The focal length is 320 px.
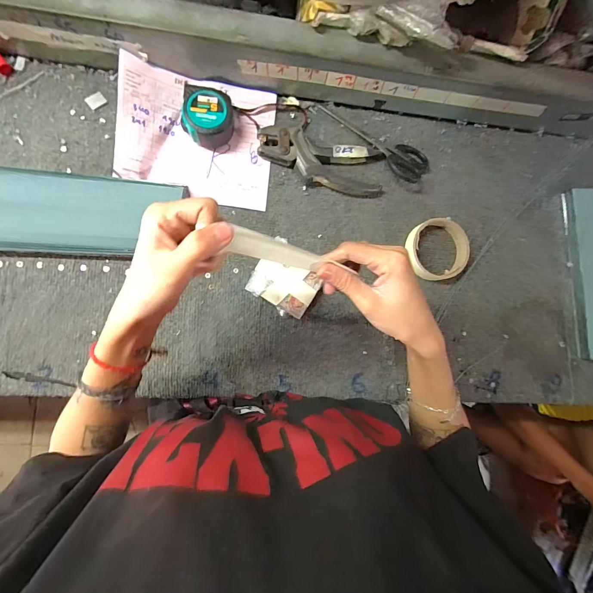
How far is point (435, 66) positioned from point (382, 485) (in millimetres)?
462

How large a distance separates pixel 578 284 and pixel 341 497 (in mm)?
503

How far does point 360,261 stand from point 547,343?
40.0cm

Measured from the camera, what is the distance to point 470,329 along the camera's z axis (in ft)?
1.541

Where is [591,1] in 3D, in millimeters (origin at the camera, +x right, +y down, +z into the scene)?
(346, -345, 377)

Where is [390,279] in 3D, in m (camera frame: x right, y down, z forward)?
(0.077, -0.014, 0.263)

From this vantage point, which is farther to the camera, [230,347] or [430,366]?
[230,347]

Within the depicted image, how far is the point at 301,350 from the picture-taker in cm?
43.7

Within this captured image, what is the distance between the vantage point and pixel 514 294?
484 mm

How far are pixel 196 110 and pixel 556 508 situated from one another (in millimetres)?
1616

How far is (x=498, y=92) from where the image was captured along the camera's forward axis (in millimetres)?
425

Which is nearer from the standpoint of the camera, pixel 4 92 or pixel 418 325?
pixel 418 325

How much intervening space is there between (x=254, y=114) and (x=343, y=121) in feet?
0.412

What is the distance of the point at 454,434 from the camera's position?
350mm

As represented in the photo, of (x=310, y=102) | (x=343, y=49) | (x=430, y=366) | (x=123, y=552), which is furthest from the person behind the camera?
(x=310, y=102)

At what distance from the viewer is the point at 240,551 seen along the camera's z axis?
6.85 inches

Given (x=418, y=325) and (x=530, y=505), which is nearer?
(x=418, y=325)

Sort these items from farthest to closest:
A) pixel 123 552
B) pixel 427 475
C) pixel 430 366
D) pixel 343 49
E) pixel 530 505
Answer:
pixel 530 505 → pixel 343 49 → pixel 430 366 → pixel 427 475 → pixel 123 552

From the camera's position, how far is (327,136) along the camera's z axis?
17.97 inches

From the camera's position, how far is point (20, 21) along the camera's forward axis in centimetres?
34.8

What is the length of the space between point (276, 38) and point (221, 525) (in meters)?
0.463

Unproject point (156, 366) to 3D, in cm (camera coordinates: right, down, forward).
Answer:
(-17.7, 8.9, 40.8)

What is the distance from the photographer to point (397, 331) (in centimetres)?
27.7
